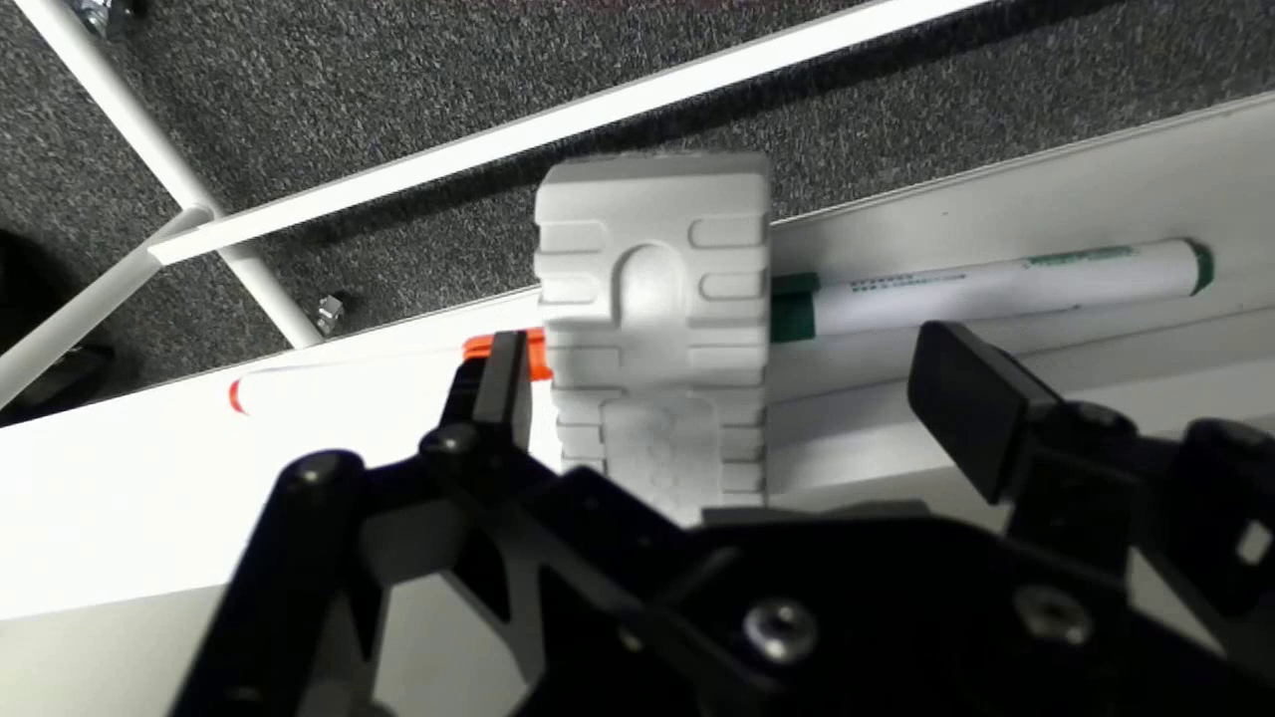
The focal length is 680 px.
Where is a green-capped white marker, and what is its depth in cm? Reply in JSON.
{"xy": [1161, 270], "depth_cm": 19.2}
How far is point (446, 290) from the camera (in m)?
1.041
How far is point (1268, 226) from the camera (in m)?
0.195
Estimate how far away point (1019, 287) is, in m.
0.200
